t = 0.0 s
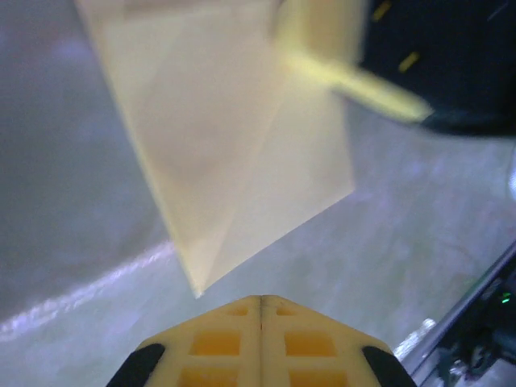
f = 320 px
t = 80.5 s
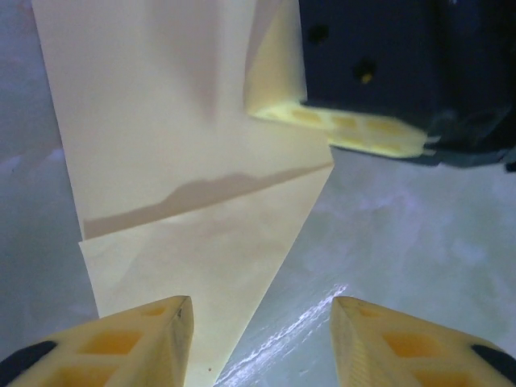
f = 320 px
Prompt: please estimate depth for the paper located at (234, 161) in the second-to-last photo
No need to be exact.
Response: 0.13 m

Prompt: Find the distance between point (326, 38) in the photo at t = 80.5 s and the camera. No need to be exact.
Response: 0.09 m

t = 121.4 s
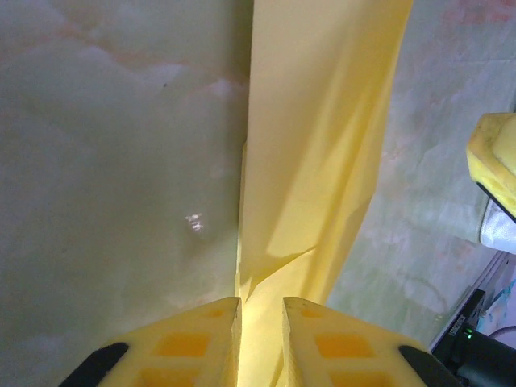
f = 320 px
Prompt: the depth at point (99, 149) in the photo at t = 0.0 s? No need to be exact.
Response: 0.10 m

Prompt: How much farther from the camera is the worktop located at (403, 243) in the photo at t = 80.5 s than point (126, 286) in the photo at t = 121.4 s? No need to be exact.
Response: 0.09 m

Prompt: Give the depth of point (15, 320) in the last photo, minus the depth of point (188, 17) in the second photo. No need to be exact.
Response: -0.09 m

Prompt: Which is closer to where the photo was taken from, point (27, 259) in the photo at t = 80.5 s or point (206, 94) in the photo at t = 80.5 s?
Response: point (27, 259) in the photo at t = 80.5 s

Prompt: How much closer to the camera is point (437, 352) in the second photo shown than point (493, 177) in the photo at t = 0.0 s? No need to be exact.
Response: 0.23 m

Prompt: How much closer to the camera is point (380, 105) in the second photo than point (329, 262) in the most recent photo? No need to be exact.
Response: 0.07 m

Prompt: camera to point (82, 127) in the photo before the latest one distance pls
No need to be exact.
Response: 0.13 m

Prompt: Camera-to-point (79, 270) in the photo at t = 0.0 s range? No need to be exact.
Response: 0.10 m

